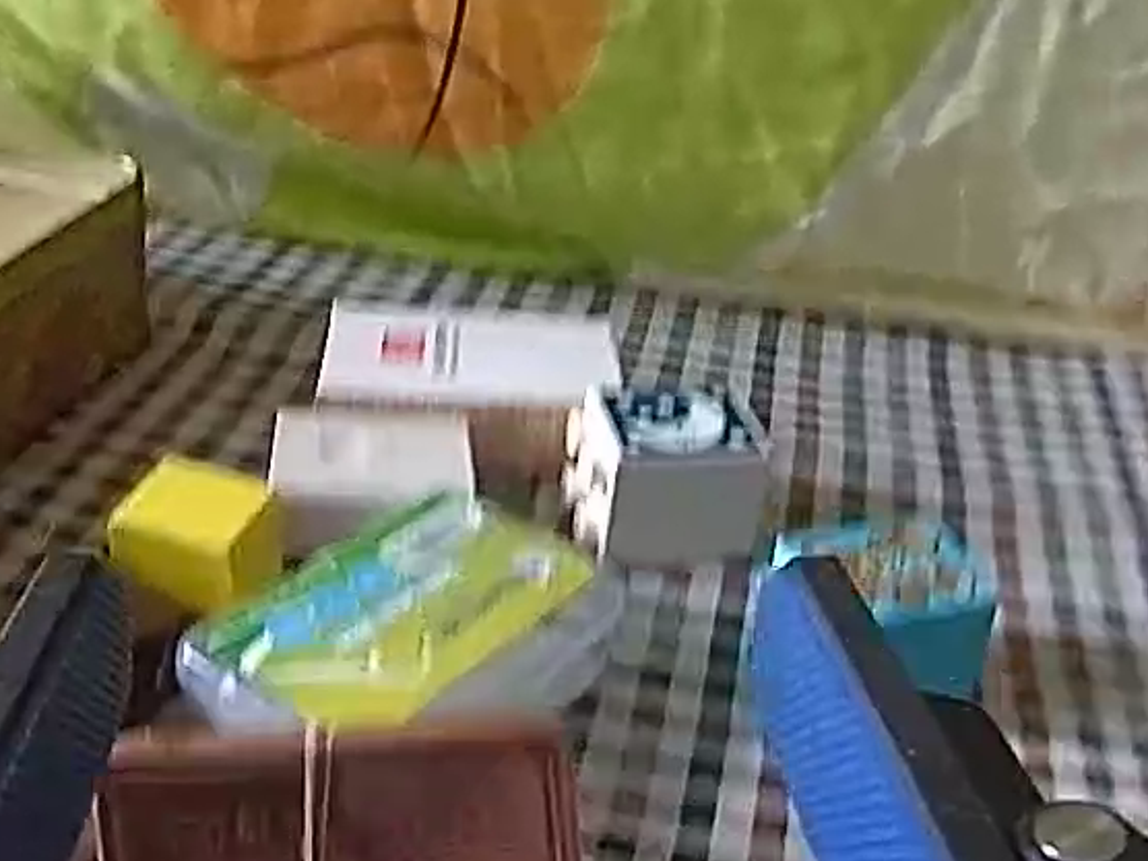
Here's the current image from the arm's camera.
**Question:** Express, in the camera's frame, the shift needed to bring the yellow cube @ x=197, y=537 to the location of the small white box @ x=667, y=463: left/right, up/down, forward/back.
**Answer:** Right 0.099m, then up 0.009m, then forward 0.034m.

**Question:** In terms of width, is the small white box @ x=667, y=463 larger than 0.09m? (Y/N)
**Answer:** N.

